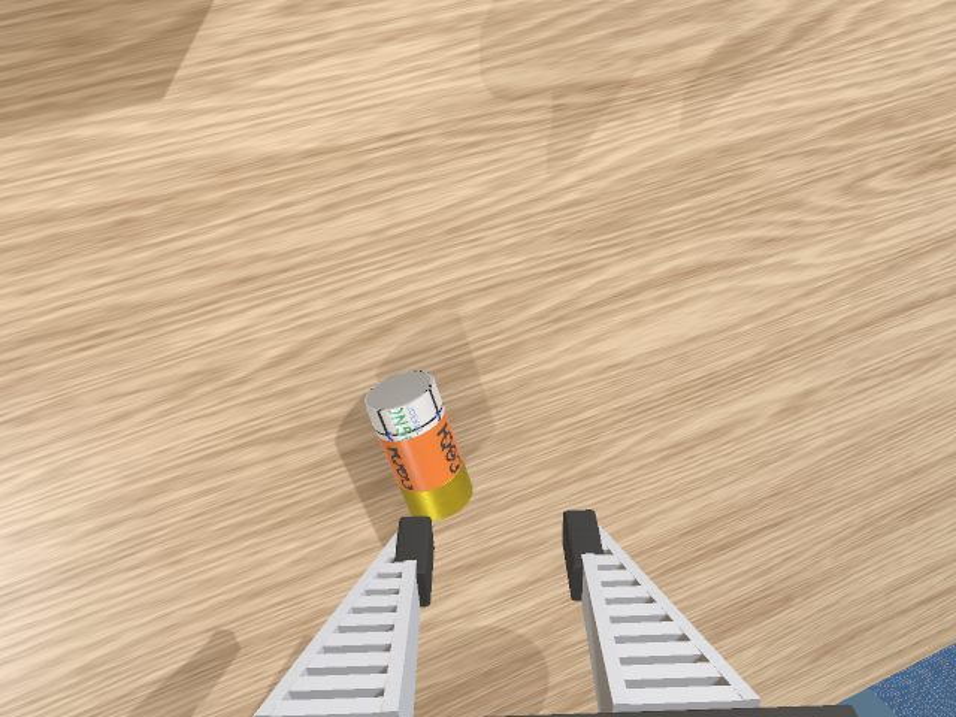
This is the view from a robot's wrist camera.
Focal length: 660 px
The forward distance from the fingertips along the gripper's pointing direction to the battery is 64 mm.
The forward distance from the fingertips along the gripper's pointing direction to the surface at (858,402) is 154 mm.
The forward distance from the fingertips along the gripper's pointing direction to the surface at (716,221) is 137 mm.
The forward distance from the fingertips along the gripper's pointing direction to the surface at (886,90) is 166 mm.
